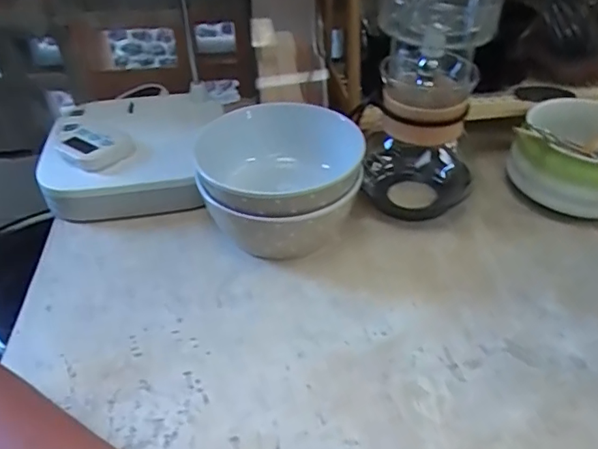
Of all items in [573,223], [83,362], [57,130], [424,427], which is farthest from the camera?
[57,130]

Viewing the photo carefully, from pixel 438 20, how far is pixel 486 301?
0.728 feet

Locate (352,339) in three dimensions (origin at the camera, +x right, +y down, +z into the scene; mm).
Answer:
(39, 82, 370)

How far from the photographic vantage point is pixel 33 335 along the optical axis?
378 mm

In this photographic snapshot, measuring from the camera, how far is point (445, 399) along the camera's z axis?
33.4 centimetres

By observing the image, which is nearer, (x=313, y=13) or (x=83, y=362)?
(x=83, y=362)

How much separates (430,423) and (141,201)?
309 millimetres

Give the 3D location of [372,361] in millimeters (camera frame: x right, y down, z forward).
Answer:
(51, 96, 359)

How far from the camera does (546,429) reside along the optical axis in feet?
1.032

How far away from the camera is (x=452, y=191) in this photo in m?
0.465

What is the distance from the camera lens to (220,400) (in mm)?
337

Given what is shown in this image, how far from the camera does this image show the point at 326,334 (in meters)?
0.374

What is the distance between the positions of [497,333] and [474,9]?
0.811ft

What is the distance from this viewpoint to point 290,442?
0.316 meters

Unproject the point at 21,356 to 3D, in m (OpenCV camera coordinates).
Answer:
(-0.190, 0.090, 0.360)

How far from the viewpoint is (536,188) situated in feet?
1.513

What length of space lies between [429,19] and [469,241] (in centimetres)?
19.0

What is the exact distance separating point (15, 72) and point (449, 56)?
490mm

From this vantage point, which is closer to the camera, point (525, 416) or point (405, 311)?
point (525, 416)

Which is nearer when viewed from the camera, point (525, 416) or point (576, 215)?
point (525, 416)

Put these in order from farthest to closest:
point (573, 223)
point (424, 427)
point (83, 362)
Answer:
point (573, 223), point (83, 362), point (424, 427)

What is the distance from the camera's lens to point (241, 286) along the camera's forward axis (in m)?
0.416

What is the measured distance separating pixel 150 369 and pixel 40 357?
7.5cm
